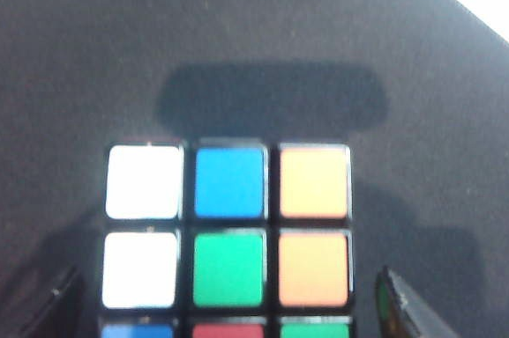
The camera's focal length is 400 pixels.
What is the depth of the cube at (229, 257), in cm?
8.4
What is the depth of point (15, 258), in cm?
14.0
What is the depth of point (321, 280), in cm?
8.7
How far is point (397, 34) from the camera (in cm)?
15.5
